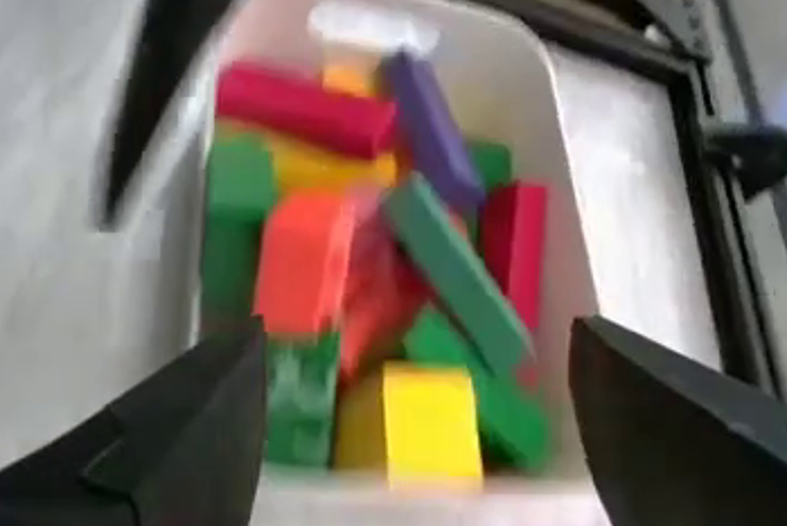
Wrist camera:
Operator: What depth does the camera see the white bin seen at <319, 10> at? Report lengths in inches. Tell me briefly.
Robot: From the viewpoint of this photo, the white bin seen at <319, 10> is 11.8 in away.
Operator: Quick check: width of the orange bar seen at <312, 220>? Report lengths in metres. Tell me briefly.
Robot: The orange bar seen at <312, 220> has a width of 0.025 m.
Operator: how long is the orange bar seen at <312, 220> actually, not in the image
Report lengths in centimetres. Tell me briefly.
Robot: The physical length of the orange bar seen at <312, 220> comes to roughly 4.3 cm.
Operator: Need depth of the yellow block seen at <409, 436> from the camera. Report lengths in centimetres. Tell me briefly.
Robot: The yellow block seen at <409, 436> appears at a camera distance of 21.0 cm.
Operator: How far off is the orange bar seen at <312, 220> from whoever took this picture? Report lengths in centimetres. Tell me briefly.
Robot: The orange bar seen at <312, 220> is at a depth of 21.3 cm.
